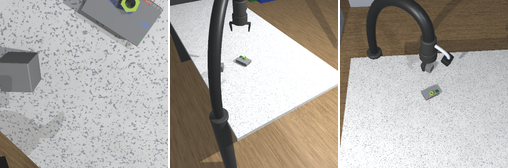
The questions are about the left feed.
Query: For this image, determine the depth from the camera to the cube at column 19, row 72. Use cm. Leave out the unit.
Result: 31.8
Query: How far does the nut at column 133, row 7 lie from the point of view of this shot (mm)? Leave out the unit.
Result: 269
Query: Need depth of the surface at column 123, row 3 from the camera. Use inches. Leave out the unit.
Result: 10.6
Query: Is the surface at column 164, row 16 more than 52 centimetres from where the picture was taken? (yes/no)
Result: No.
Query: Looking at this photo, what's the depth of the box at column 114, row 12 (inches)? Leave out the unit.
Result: 11.2
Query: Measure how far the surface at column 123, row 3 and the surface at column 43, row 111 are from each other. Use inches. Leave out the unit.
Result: 8.4
